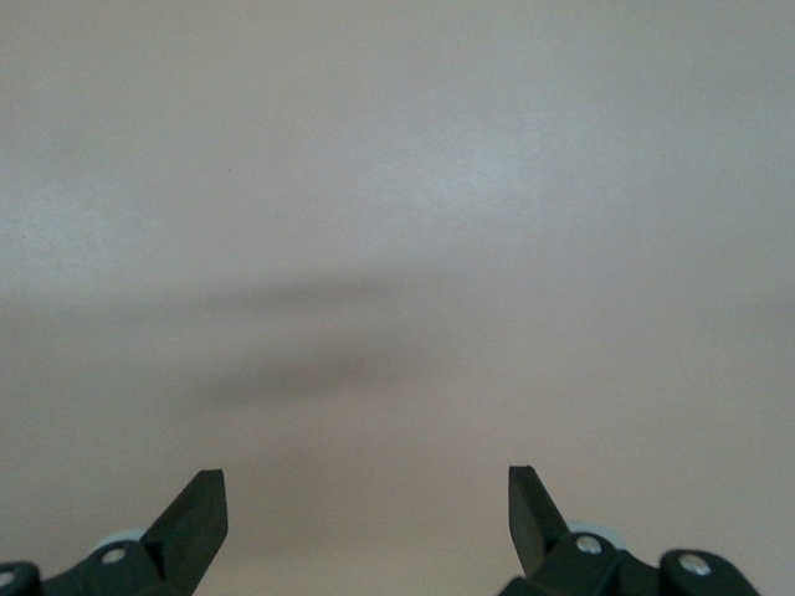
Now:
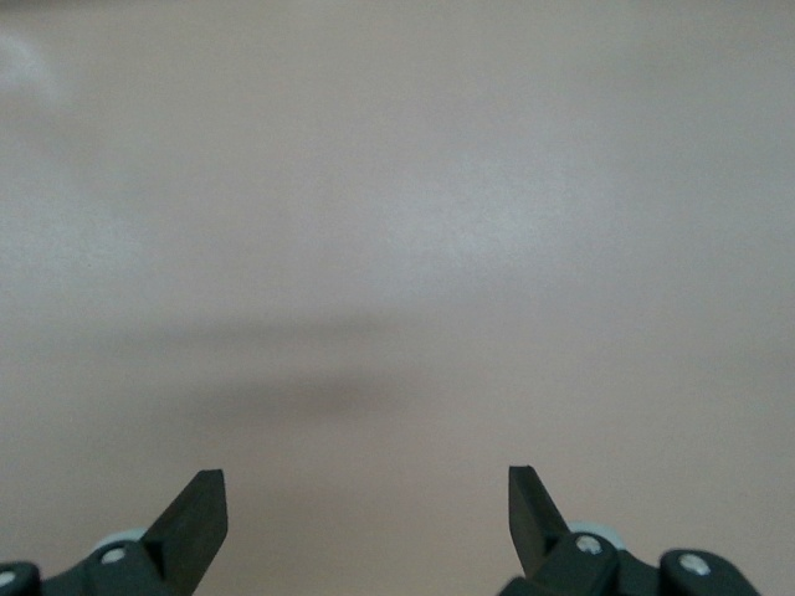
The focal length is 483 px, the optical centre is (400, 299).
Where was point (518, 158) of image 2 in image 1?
[490, 89]
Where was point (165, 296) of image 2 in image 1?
[111, 265]
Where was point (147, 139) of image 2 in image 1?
[70, 89]
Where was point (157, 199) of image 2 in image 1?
[90, 158]
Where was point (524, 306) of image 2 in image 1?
[503, 255]
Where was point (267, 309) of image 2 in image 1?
[223, 274]
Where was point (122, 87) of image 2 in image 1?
[33, 27]
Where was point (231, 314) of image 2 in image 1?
[185, 282]
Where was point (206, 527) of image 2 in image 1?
on the gripper
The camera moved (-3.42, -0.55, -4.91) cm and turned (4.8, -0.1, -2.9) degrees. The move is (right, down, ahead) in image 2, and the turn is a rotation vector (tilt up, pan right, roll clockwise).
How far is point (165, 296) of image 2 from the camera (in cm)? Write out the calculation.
Match in image 1: (111, 265)
Lens distortion: small
With the camera's turn undone = (111, 265) rotated by (-4.8, 0.1, 2.9) degrees = (114, 291)
Parallax in x = 114 − 165 = -51 px
Pixels from centre = 114 − 400 = -286 px
Depth = (focal length × move right − pixels from centre × move ahead) / parallax = (483 × (-3.42) − (-286) × (-4.91)) / (-51) = (-1651.86 − 1404.26) / (-51) = -3056.12 / (-51) = 59.9 cm
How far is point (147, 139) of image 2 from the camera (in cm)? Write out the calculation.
Match in image 1: (70, 89)
Lens distortion: small
With the camera's turn undone = (70, 89) rotated by (-4.8, 0.1, 2.9) degrees = (92, 120)
Parallax in x = 92 − 147 = -55 px
Pixels from centre = 92 − 400 = -308 px
Depth = (focal length × move right − pixels from centre × move ahead) / parallax = (483 × (-3.42) − (-308) × (-4.91)) / (-55) = (-1651.86 − 1512.28) / (-55) = -3164.14 / (-55) = 57.5 cm
